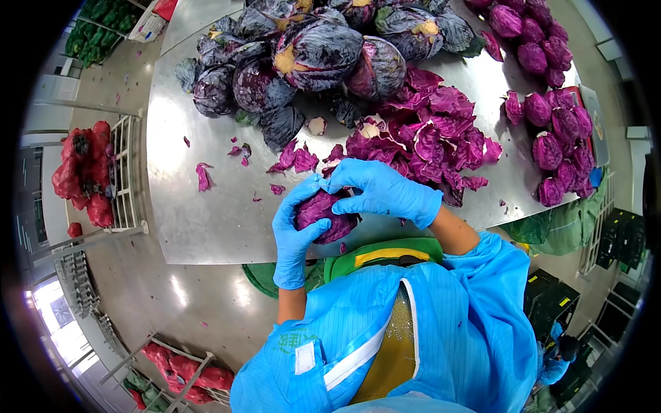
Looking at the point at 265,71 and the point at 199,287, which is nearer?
the point at 265,71

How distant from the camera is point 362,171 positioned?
0.879 ft

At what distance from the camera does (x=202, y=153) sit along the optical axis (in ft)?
1.490

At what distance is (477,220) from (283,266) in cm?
44.3

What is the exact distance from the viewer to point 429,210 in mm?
261

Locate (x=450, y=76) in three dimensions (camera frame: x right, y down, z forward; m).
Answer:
(0.277, -0.306, 0.392)

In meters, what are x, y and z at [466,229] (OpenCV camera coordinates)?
(0.195, 0.041, 0.275)

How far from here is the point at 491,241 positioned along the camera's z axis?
10.38 inches

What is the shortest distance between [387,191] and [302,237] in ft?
0.473

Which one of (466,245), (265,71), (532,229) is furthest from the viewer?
(532,229)

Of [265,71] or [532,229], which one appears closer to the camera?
[265,71]

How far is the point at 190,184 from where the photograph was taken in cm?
46.3

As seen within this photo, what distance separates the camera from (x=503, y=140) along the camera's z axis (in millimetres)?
397

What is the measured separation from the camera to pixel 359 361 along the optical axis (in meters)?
0.144

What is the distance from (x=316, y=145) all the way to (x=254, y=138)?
5.85 inches

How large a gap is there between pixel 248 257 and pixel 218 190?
0.179 meters

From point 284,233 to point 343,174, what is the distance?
0.423ft

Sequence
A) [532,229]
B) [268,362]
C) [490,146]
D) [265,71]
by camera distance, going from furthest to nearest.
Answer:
[532,229]
[490,146]
[265,71]
[268,362]

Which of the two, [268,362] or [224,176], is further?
[224,176]

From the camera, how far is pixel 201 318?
150.1cm

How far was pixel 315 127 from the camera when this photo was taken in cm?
42.6

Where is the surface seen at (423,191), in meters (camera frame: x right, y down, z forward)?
(0.119, -0.014, 0.273)

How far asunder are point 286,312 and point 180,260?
426mm
